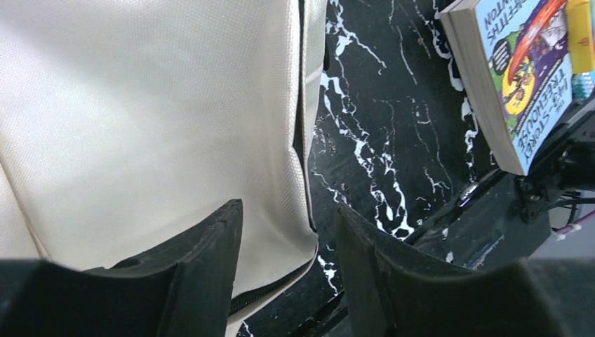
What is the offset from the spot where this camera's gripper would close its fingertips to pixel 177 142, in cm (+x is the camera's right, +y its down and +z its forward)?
(-6.3, -3.5, 2.5)

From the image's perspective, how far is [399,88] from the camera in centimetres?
27.1

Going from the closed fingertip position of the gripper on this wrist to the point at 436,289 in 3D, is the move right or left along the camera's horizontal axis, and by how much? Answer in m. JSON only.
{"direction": "right", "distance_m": 0.024}

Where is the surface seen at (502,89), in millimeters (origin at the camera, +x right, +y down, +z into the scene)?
(200, -78, 284)

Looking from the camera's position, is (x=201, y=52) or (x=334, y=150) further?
(x=334, y=150)

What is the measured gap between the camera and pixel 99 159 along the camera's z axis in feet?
0.534

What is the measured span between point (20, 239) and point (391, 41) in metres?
0.290

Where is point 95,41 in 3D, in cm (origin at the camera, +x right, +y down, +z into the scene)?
(-9.9, -6.5, 15.1)

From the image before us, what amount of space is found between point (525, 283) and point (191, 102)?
168mm

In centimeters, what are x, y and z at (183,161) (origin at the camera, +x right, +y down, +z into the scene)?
(-6.4, -0.6, 17.8)

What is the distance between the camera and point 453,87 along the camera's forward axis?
0.301 meters

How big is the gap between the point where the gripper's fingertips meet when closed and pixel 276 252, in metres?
0.064

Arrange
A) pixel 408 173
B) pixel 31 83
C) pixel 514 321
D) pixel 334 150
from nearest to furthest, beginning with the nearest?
pixel 514 321 < pixel 31 83 < pixel 334 150 < pixel 408 173

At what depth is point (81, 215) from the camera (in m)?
0.165

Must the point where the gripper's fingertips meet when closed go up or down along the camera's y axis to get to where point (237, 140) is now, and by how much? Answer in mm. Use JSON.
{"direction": "up", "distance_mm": 36}

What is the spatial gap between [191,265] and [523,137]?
37.3 centimetres

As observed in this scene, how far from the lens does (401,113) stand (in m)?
0.275

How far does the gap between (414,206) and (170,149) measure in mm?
231

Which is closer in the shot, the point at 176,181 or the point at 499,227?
the point at 176,181

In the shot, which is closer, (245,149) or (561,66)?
(245,149)

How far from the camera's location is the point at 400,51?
0.875ft

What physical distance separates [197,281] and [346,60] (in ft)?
0.706

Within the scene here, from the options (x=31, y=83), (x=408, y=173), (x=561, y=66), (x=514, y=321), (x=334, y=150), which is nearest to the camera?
(x=514, y=321)

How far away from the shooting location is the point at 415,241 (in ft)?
0.996

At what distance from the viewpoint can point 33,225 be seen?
156 mm

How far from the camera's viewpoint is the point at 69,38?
0.146 metres

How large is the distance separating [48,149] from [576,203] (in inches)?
22.52
